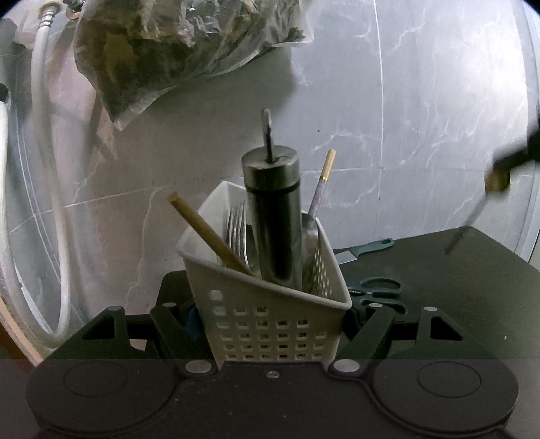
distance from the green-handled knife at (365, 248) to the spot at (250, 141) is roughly 25.7 cm
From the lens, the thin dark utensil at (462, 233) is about 45.5 cm away.
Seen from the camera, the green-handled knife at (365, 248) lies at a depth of 41.5 cm.
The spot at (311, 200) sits 38.5 cm from the camera.
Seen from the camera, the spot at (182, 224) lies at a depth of 36.0 cm.
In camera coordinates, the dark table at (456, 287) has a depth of 30.5 cm.
